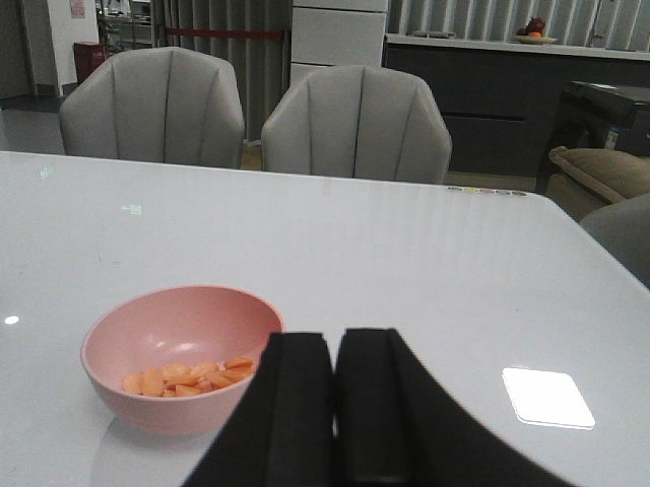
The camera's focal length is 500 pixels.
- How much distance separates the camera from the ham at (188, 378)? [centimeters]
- ~37.1 cm
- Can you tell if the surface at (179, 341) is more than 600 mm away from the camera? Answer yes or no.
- No
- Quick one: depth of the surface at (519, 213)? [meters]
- ~0.793 m
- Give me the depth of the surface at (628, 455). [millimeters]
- ~354 mm
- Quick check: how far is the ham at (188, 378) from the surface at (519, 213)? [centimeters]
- ~60.5 cm
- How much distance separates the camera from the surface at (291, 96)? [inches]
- ~49.7 in
